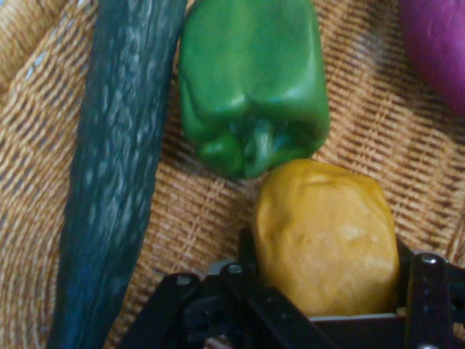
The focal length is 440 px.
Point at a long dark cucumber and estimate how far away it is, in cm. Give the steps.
Position in the image: (117, 182)
Opposite edges: (71, 166), (155, 181)
Apparent size = √((155 − 71)² + (181 − 166)²) = 85 px
Real size ≈ 3.5 cm
Distance = focal length × real size / apparent size = 440 × 3.5 / 85 = 18.1 cm
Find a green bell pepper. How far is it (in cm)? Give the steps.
Position in the image: (251, 81)
Opposite edges: (180, 92), (325, 82)
Apparent size = √((325 − 180)² + (92 − 82)²) = 145 px
Real size ≈ 6.0 cm
Distance = focal length × real size / apparent size = 440 × 6.0 / 145 = 18.2 cm
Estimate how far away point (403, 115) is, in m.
0.228
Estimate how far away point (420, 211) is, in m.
0.215
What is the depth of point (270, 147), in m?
0.196
